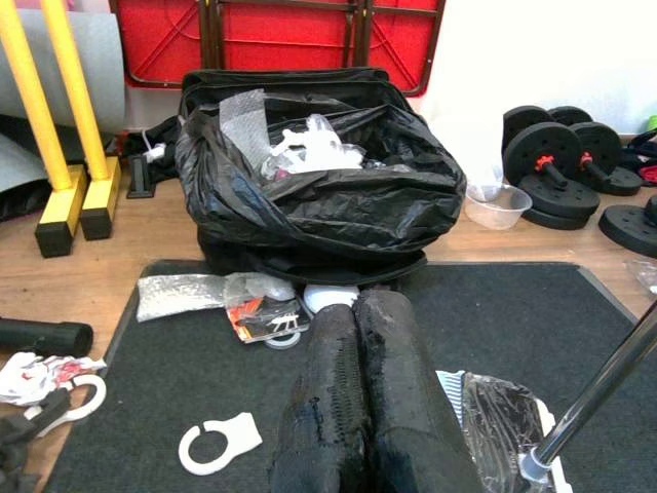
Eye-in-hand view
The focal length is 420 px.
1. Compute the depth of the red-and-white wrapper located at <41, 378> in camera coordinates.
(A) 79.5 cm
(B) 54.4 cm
B
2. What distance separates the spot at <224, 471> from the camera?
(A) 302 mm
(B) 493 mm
B
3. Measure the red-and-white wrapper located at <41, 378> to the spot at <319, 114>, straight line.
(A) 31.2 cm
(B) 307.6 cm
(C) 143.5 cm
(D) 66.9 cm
D
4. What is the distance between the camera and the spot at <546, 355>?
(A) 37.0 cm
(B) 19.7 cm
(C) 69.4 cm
C
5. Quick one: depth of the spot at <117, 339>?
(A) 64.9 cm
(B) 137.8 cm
A
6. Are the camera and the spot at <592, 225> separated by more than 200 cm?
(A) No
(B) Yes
A
